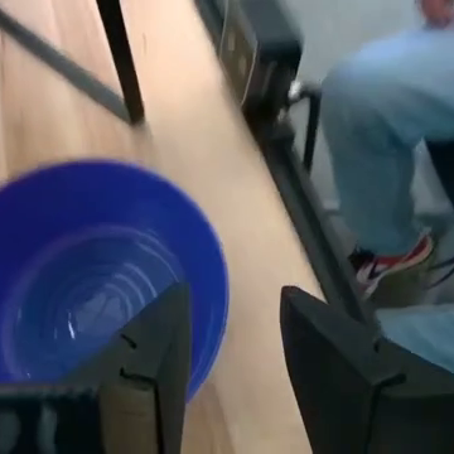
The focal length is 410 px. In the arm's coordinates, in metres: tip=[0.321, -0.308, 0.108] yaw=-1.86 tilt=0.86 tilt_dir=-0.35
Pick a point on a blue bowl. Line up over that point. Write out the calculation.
Blue bowl: at (66, 251)
Spot straight below the gripper: (210, 370)
Gap right in the image ~ -0.072 m
Gap up in the image ~ 0.052 m
Image right, in the arm's axes = (cos(yaw), sin(yaw)) = (cos(-1.86), sin(-1.86)) = (-0.285, -0.958)
Image up, in the arm's axes = (-sin(yaw), cos(yaw)) = (0.958, -0.285)
Move = gap right * image right + gap up * image up = -0.072 * (-0.285, -0.958) + 0.052 * (0.958, -0.285) = (0.070, 0.054) m
New position = tip + move = (0.321, -0.308) + (0.070, 0.054) = (0.391, -0.254) m
Length of the move = sqrt(0.070**2 + 0.054**2) = 0.088 m
Lined up already (within 0.02 m)? 0.088 >= 0.02, so no
